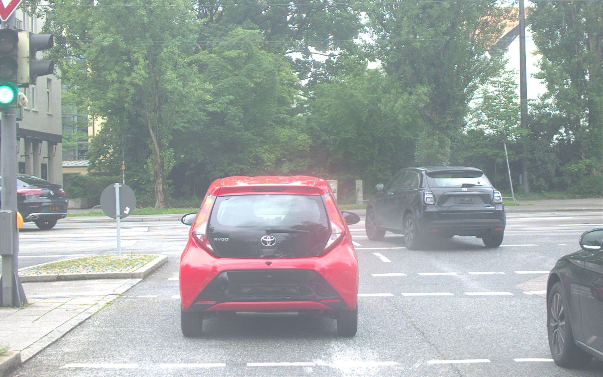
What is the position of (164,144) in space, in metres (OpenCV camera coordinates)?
(-5.48, -1.61, 43.73)

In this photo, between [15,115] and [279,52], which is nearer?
[15,115]

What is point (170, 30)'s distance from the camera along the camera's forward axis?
4146 centimetres

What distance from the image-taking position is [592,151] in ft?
165

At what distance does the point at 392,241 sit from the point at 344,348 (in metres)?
12.8

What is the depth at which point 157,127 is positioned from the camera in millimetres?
49020

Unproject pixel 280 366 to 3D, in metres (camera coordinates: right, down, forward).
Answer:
(-0.15, 1.43, 8.52)

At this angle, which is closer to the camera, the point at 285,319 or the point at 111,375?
the point at 111,375

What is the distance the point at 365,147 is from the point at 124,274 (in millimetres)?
35165

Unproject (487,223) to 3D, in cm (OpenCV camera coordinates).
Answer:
(331, 68, 1893)

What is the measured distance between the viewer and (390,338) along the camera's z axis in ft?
32.3

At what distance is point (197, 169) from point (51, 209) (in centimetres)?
2361

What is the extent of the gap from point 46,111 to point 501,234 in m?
50.3

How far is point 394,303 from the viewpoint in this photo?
486 inches

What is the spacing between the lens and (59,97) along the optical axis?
69.5 m

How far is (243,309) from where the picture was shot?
29.7 feet

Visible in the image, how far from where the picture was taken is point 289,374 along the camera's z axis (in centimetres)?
818

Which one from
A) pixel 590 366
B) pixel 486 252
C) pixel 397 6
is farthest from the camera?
pixel 397 6

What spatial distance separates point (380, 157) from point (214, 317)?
135ft

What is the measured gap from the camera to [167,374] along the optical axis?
26.6 feet

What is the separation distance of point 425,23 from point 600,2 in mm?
11832

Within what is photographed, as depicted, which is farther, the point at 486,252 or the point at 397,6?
the point at 397,6

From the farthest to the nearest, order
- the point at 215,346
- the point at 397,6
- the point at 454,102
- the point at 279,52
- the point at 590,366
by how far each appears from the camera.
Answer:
the point at 279,52 > the point at 454,102 > the point at 397,6 > the point at 215,346 > the point at 590,366
